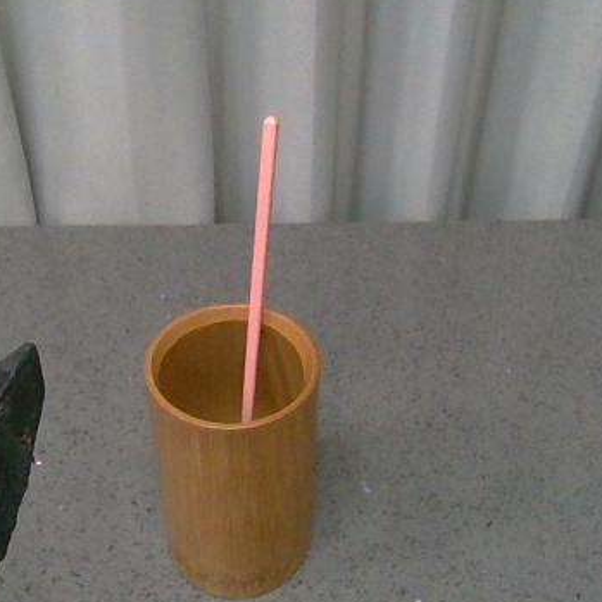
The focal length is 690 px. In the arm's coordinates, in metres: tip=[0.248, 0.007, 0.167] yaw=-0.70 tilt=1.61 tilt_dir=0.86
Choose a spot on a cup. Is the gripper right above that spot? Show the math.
Cup: at (238, 483)
Where the gripper would land: below the picture
Offset right in the picture ≈ -0.020 m
Offset up in the picture ≈ 0.131 m
Picture right, in the arm's axes = (cos(yaw), sin(yaw)) = (cos(-0.70), sin(-0.70)) = (0.765, -0.644)
Picture up, in the arm's axes = (-sin(yaw), cos(yaw)) = (0.644, 0.765)
Move = offset right × picture right + offset up × picture up = -0.020 × (0.765, -0.644) + 0.131 × (0.644, 0.765) = (0.069, 0.113) m
New position = tip + move = (0.248, 0.007) + (0.069, 0.113) = (0.317, 0.120) m
Length of the move = √(0.069² + 0.113²) = 0.132 m
Lined up (within 0.02 m)? 0.132 ≥ 0.02, so no
